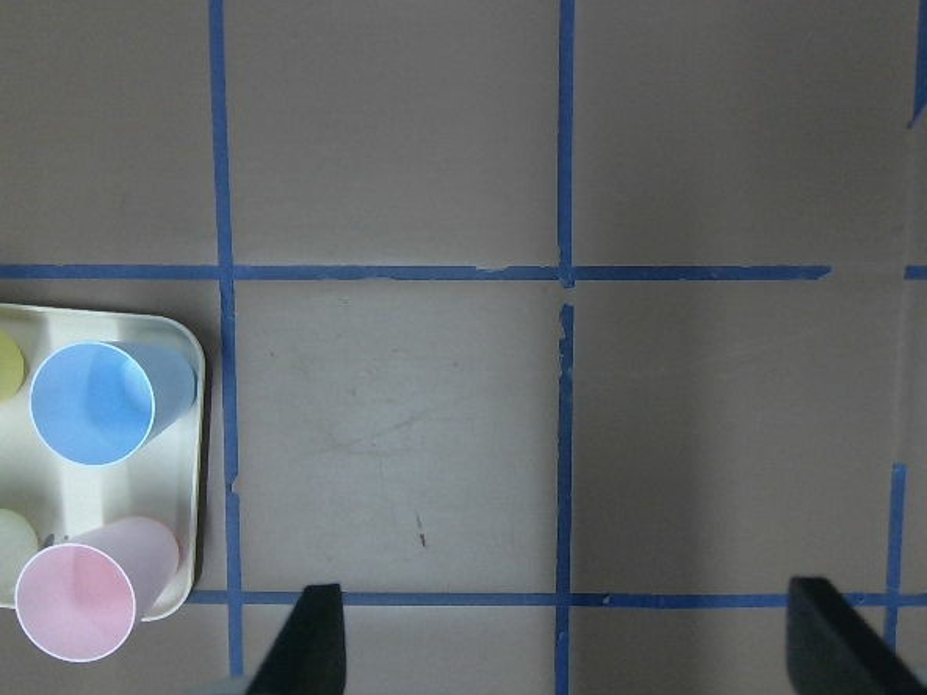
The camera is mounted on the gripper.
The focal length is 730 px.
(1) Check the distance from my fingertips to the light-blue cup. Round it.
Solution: About 44 centimeters.
